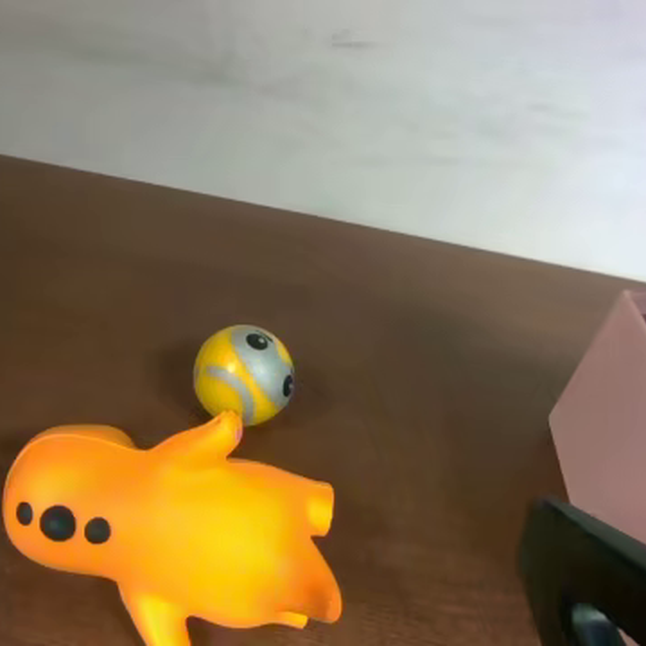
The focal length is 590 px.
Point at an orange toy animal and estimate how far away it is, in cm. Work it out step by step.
Location: (176, 528)
Edges: (14, 546), (330, 516)
Span in pixels = √((330 - 14)² + (546 - 516)²) = 317 px
True span ≈ 12.4 cm
Depth = focal length · true span / span in pixels = 590 · 12.4 / 317 = 23.1 cm
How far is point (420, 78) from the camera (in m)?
0.526
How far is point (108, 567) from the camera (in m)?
0.218
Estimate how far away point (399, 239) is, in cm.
58.7
